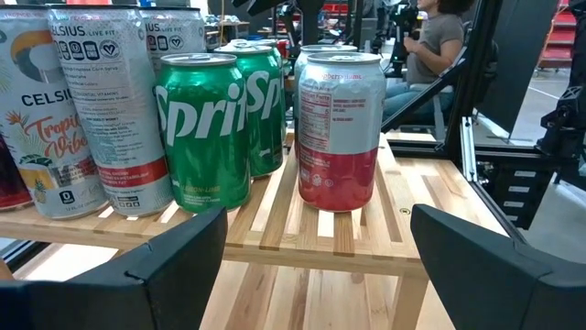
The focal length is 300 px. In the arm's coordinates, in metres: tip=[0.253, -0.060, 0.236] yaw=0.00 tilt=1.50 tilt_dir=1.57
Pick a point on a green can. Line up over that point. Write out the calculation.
Green can: pixel (200, 90)
Where the gripper would land: below the image
Offset right in the image ≈ -0.075 m
Offset up in the image ≈ 0.109 m
Image right, in the arm's axes = (cos(yaw), sin(yaw)) = (cos(0.00), sin(0.00)) = (1.000, 0.000)
Image up, in the arm's axes = (-sin(yaw), cos(yaw)) = (0.000, 1.000)
Move = offset right * image right + offset up * image up = -0.075 * (1.000, 0.000) + 0.109 * (0.000, 1.000) = (-0.075, 0.109) m
Target = tip + move = (0.253, -0.060) + (-0.075, 0.109) = (0.178, 0.049) m
Distance to move = sqrt((-0.075)^2 + 0.109^2) = 0.132 m
Already lined up (within 0.02 m)? 0.132 >= 0.02, so no
